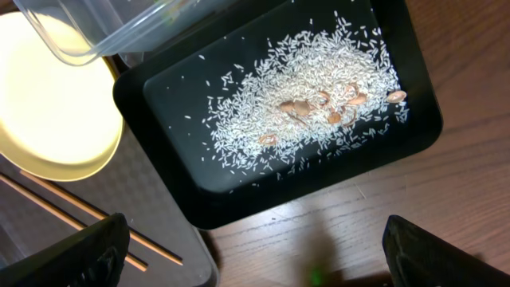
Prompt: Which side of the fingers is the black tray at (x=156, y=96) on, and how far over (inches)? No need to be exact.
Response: It's 4 inches left.

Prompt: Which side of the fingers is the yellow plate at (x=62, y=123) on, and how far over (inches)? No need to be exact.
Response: It's 9 inches left.

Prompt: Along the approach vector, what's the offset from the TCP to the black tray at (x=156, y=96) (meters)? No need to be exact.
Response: The black tray at (x=156, y=96): 0.21 meters.

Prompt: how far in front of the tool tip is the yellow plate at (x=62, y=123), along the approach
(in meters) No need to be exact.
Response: About 0.22 meters.

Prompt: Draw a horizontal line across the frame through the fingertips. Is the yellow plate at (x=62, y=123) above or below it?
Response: In the frame, the yellow plate at (x=62, y=123) is above the fingertips.

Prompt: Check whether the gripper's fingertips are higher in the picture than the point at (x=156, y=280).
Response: Yes.

